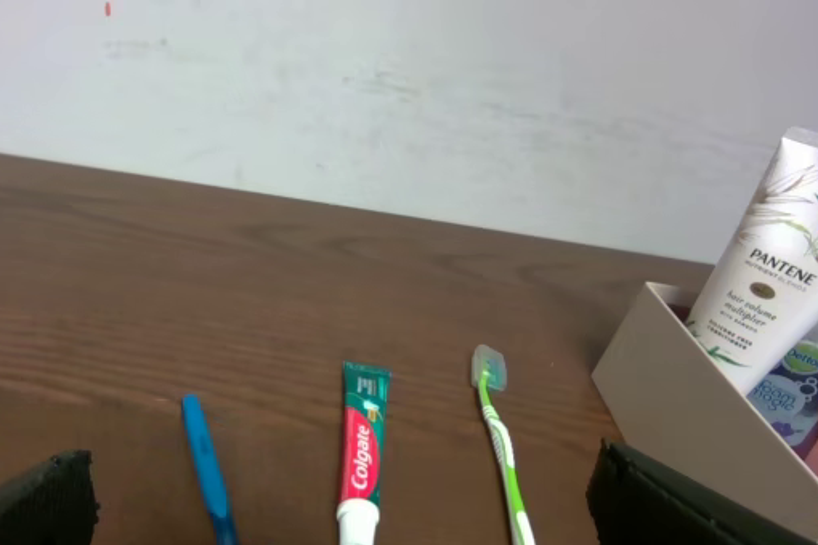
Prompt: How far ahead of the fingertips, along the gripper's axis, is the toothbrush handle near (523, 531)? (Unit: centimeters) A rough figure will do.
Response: 12 cm

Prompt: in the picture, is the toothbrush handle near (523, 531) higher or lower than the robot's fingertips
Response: lower

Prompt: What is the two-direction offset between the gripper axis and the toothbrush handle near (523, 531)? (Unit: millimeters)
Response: 101 mm right / 163 mm down

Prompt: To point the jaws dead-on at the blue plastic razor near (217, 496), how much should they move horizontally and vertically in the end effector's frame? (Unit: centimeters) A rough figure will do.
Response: 6 cm left / 13 cm down

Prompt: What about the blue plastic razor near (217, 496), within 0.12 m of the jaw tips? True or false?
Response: false

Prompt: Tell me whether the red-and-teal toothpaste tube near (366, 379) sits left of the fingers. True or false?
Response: false

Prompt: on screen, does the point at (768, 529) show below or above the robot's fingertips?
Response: below

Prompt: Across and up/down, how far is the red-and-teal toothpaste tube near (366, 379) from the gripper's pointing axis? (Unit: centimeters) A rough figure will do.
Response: 2 cm right / 14 cm down

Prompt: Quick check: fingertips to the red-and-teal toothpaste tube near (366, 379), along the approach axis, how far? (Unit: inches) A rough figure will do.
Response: 9 in

